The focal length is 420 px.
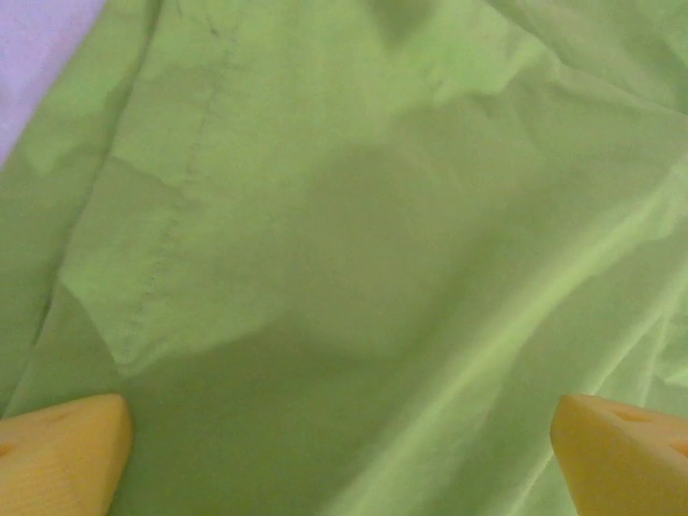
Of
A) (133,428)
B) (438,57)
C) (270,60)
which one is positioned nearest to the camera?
(133,428)

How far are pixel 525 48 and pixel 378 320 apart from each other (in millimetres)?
117

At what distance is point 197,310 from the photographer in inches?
4.07

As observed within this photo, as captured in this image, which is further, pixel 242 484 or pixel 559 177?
pixel 559 177

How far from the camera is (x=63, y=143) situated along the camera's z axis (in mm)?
95

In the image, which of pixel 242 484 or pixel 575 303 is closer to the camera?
pixel 242 484

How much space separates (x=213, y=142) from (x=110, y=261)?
0.130 feet

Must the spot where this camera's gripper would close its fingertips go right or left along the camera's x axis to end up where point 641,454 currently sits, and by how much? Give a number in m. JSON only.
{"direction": "right", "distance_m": 0.049}

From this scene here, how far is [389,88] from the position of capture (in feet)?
0.445

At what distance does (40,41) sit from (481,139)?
0.129 metres

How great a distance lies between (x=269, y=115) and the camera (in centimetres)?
11.9

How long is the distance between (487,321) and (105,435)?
0.106m

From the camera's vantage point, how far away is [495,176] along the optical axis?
147 mm

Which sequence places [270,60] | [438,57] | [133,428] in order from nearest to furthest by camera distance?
[133,428], [270,60], [438,57]

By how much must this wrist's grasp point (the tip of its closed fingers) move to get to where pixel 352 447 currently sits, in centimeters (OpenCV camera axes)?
(0.3, 1.5, 2.0)

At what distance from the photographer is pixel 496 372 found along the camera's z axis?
13.7cm

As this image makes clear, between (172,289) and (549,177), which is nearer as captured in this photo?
(172,289)

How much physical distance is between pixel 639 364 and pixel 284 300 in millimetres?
150

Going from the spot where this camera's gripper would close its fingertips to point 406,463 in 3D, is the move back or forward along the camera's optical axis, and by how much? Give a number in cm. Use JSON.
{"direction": "forward", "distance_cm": 2.7}

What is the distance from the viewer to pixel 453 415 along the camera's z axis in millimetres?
129

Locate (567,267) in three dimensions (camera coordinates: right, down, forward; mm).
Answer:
(80, 3, 146)

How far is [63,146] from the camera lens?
9.5cm

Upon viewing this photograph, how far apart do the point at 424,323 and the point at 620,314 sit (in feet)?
0.272

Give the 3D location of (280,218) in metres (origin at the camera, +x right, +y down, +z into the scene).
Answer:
(-0.016, -0.011, 0.117)

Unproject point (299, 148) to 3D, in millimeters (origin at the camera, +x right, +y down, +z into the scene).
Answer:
(-11, -32, 122)

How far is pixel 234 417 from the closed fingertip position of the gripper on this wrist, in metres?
0.030

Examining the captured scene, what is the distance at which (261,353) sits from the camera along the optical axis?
0.109 meters
